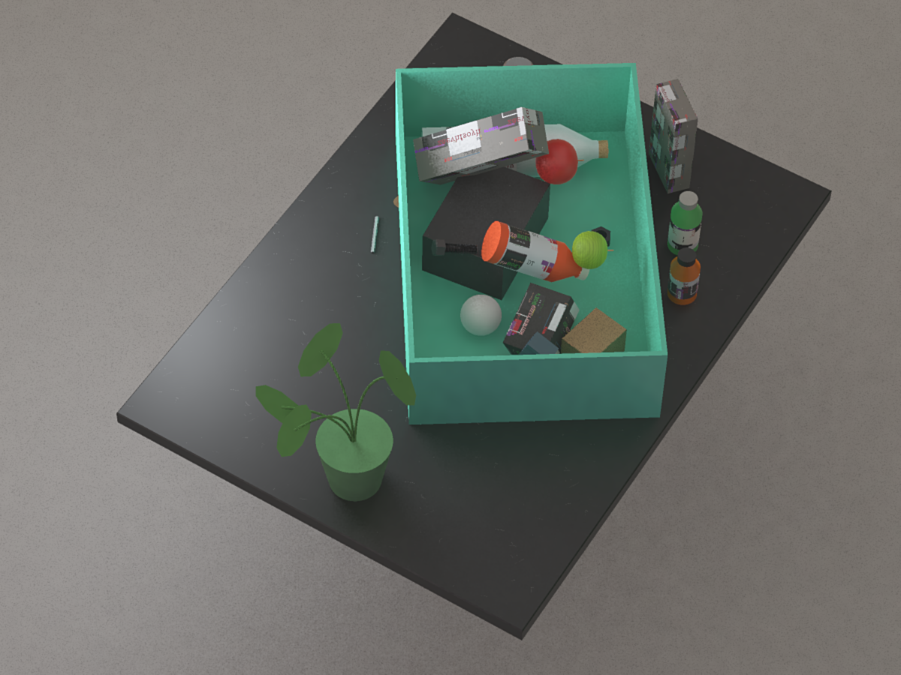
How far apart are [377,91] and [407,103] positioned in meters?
1.006

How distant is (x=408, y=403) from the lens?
14.499ft

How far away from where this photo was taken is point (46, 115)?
234.18 inches

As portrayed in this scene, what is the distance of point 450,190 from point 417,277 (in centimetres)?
15.3

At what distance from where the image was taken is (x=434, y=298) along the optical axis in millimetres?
4869

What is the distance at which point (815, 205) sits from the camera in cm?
499.8

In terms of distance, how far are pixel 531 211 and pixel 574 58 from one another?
49.56 inches

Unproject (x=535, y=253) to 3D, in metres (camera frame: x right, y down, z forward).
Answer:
(0.136, -0.135, 4.760)

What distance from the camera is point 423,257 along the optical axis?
15.982ft

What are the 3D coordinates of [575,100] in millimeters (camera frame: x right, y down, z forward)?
(211, -399, 5014)

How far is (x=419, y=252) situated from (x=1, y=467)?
1.008 metres

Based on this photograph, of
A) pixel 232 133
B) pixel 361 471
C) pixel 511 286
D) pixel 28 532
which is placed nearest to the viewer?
pixel 361 471

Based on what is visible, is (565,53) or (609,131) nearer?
(609,131)

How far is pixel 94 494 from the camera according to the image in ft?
17.782

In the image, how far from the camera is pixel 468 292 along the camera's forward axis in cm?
487.8

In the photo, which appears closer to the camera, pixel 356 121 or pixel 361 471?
pixel 361 471

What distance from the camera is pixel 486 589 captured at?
4547 mm

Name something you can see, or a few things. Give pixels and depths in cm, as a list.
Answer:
- box [673, 136]: 489.3 cm
